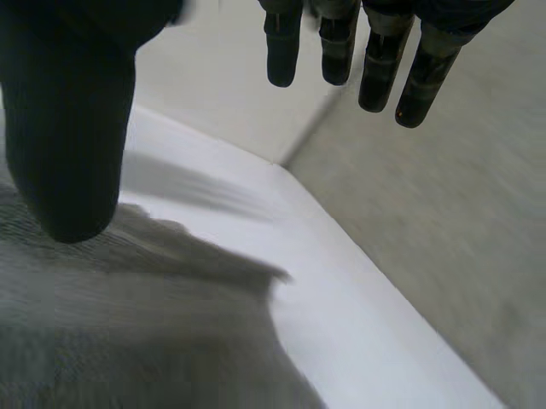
- What's the depth to pixel (x=181, y=112) in centimetres? Roughly is fine.
- 69 cm
- What's the depth to pixel (x=405, y=361) in centimetres? Roughly is fine.
- 44 cm
- What's the depth to pixel (x=498, y=98) in centimetres? Roughly is fine.
- 60 cm
- What's the depth to pixel (x=250, y=50) in centimetres? Roughly is fine.
- 68 cm
